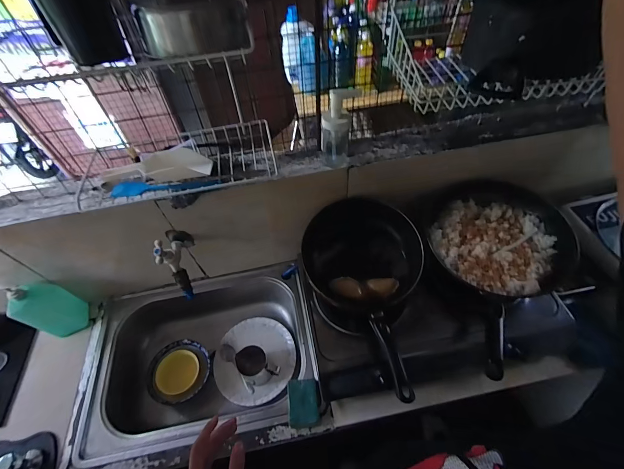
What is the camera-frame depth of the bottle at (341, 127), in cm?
66.2
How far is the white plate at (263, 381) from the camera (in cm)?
93.9
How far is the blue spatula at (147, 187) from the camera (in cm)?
60.4
